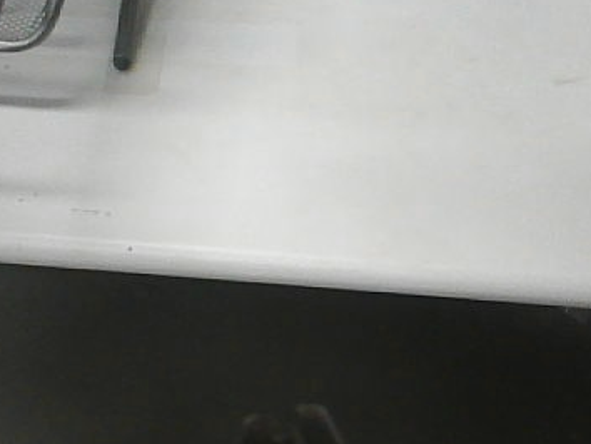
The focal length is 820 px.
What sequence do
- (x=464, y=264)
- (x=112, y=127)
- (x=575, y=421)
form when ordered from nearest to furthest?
(x=464, y=264)
(x=112, y=127)
(x=575, y=421)

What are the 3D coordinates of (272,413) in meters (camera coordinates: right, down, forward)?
(-0.031, 0.264, 1.125)

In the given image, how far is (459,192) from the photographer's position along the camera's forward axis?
1.395 feet

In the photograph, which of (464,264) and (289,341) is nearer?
(464,264)

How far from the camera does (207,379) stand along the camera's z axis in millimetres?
1147

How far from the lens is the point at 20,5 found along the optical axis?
437 millimetres

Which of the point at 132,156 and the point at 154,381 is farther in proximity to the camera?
the point at 154,381

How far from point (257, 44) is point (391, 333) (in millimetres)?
761

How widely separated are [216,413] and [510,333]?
0.43 meters

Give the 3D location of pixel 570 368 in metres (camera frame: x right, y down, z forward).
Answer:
(0.378, 0.202, 1.139)

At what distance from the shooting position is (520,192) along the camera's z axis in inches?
16.73

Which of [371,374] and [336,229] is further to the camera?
[371,374]

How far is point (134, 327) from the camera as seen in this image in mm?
1181

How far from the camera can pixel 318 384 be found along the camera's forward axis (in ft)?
3.74

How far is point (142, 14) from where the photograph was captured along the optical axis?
0.48 m

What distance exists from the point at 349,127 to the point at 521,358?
2.617ft

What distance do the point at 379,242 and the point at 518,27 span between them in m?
0.16

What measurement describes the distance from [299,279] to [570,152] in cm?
15.8

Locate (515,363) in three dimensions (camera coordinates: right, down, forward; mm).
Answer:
(305, 196, 1146)

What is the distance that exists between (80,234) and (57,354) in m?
0.81

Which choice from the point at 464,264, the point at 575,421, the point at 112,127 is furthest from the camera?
the point at 575,421

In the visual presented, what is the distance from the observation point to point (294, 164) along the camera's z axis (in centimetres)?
43.4

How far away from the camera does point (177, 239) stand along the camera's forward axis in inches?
16.28
